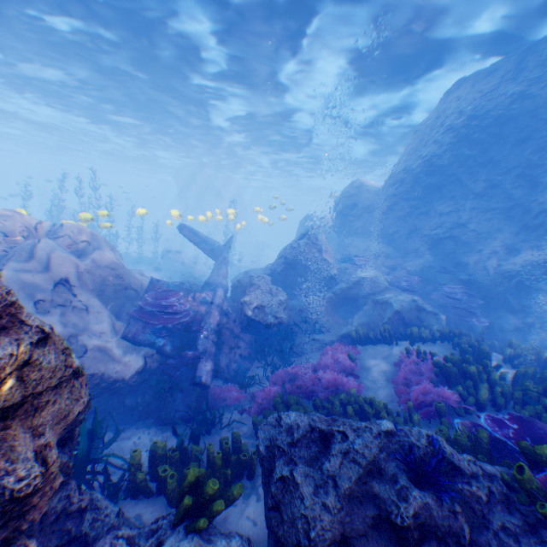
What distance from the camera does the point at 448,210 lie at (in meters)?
13.2

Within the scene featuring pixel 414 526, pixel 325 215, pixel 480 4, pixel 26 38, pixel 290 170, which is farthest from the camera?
pixel 290 170

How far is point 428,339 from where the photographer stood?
360 inches

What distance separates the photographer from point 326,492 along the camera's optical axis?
114 inches

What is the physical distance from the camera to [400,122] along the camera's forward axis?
60.2 ft

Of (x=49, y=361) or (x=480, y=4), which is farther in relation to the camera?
(x=480, y=4)

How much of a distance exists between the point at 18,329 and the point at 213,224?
1651 inches

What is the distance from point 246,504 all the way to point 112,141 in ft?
126

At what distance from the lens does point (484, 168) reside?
40.3 ft

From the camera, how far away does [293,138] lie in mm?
23719

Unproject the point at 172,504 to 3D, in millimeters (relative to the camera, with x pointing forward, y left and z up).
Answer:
(3939, 1459, -3330)

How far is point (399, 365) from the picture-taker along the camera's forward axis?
7379 millimetres

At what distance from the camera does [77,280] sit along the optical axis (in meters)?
7.75

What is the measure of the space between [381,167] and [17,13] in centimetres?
2899

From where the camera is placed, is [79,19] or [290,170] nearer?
[79,19]

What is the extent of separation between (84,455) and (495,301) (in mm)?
14183

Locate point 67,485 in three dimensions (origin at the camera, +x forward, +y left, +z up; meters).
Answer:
(3.23, 2.44, -2.51)

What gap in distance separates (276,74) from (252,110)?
5.11 m

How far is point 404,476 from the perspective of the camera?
295 centimetres

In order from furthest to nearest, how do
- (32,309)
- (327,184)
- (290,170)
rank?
(327,184) → (290,170) → (32,309)

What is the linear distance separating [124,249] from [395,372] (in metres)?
37.3

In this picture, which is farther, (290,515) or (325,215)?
(325,215)

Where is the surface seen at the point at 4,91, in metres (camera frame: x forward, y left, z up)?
(20.80, 20.44, 13.81)
